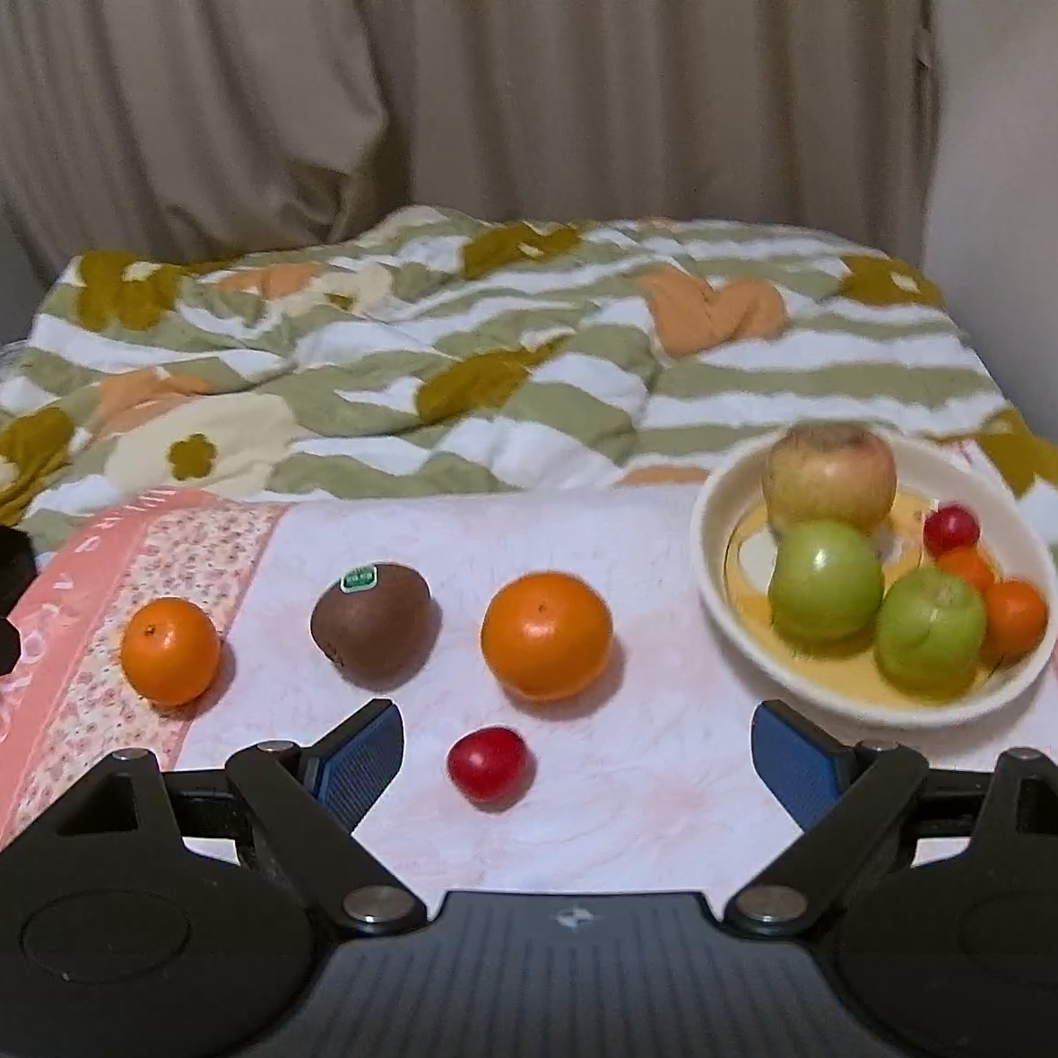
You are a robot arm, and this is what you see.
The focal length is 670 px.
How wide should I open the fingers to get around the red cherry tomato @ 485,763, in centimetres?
3.4 centimetres.
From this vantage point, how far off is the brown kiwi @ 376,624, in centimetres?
30.1 centimetres.
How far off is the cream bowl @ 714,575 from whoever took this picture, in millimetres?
318 millimetres.
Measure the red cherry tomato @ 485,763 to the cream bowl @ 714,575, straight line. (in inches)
5.5 inches.
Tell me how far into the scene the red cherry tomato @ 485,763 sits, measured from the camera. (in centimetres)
26.0 centimetres.
